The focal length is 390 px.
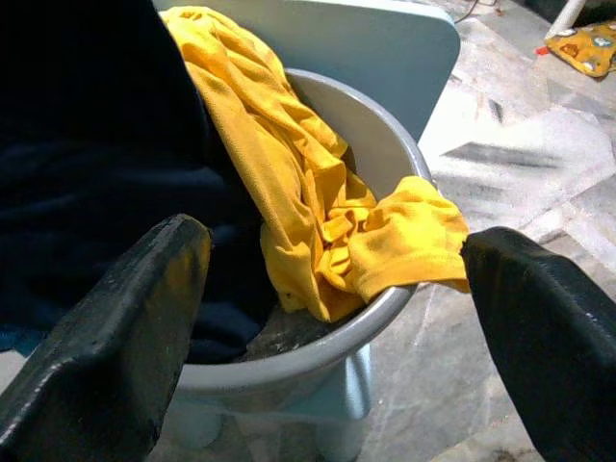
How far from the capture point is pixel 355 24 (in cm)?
38.9

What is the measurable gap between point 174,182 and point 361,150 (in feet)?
0.69

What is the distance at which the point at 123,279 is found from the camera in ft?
0.23

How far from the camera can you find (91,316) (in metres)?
0.06

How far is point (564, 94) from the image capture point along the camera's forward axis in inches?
52.93

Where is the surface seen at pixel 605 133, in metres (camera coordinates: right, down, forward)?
(0.958, -0.306, 1.237)

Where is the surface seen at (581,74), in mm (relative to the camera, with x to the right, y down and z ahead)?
(1008, -565, 1415)

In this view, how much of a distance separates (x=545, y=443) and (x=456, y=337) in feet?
2.76

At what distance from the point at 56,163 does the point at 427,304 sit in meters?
0.81

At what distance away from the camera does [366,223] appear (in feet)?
1.08

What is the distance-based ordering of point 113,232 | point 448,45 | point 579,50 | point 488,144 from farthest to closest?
point 579,50, point 488,144, point 448,45, point 113,232

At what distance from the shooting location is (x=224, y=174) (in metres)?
0.27

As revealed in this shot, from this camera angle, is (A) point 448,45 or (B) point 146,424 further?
(A) point 448,45

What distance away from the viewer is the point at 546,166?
1.15m

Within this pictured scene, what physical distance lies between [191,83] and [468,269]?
202mm

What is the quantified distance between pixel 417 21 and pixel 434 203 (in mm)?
209

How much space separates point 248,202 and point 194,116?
68mm

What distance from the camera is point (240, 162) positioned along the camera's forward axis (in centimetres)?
26.9

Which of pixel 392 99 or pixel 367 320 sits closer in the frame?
pixel 367 320

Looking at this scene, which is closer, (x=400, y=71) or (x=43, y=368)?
(x=43, y=368)

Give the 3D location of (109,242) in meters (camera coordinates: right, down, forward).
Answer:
(-0.113, 0.008, 0.224)

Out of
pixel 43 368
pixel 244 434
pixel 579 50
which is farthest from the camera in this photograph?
pixel 579 50

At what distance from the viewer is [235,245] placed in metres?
0.27
